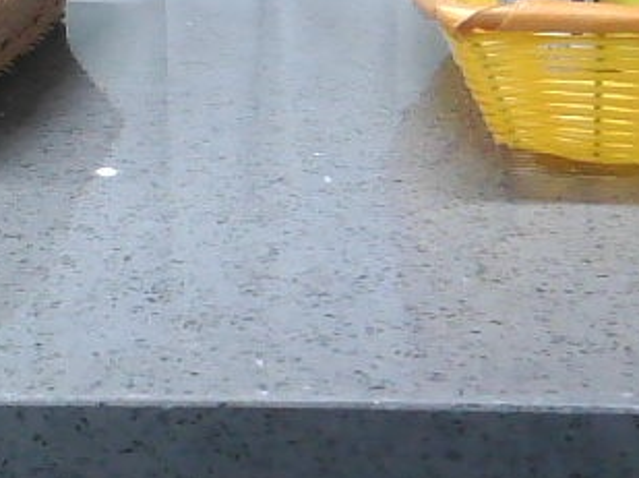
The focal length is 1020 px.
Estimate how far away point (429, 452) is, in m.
0.255
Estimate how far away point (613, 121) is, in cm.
35.9
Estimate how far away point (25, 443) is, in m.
0.257
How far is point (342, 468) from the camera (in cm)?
25.8
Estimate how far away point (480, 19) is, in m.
0.328
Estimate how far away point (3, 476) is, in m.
0.261
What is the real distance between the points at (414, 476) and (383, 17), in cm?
66.9
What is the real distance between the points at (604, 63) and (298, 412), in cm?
17.1
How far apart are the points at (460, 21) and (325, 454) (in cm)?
15.3
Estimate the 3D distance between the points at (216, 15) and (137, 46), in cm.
7.4
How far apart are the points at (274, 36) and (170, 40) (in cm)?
9.3
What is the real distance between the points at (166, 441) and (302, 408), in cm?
3.6
